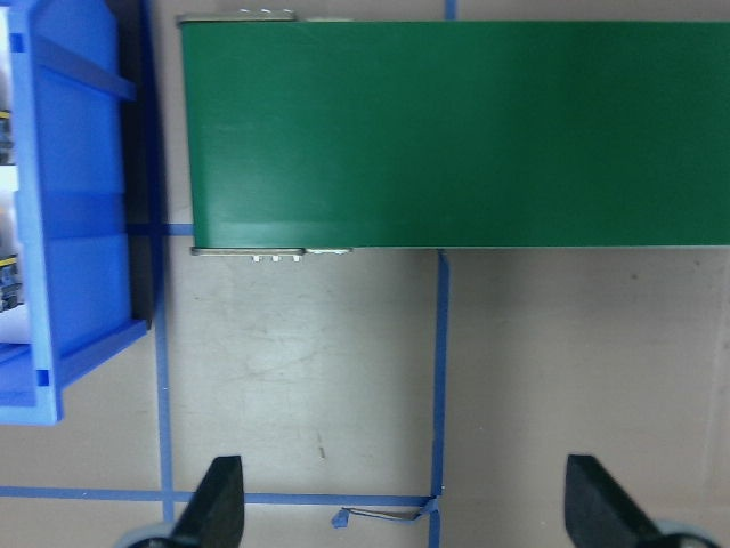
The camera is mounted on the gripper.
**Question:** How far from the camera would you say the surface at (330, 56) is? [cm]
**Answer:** About 35.3 centimeters.

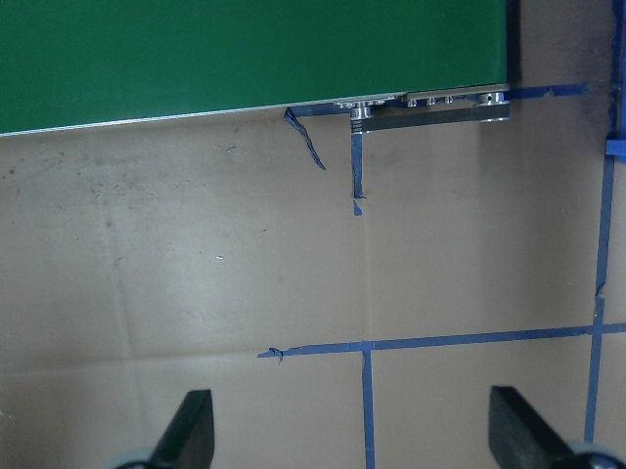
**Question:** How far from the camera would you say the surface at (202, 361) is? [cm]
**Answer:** About 47.7 centimeters.

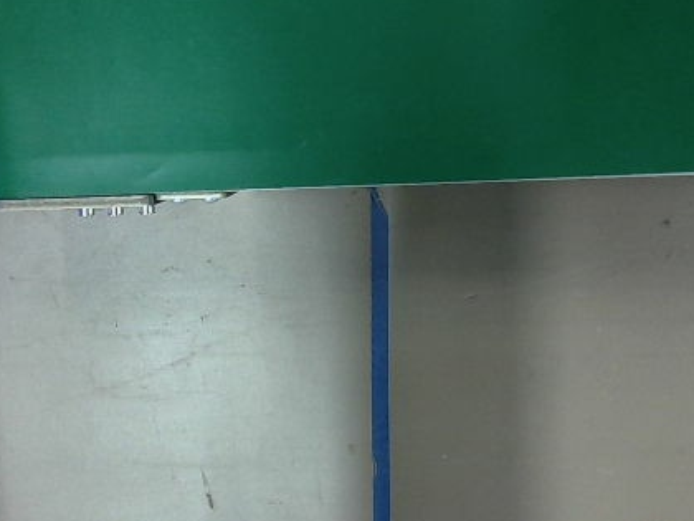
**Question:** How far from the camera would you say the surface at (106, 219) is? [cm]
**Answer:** About 42.7 centimeters.

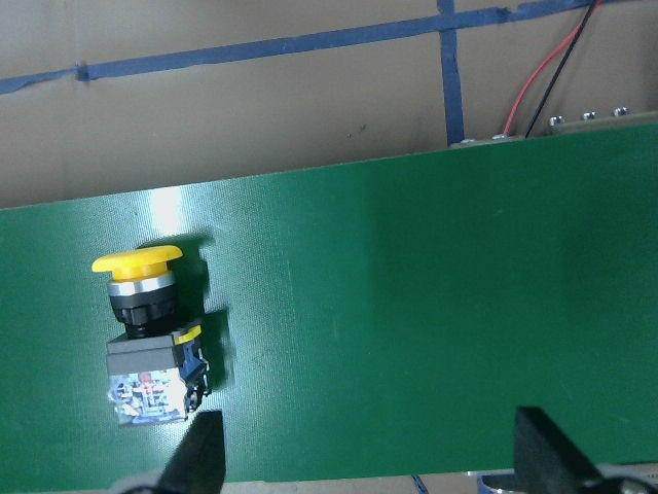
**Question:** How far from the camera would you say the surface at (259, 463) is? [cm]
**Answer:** About 23.6 centimeters.

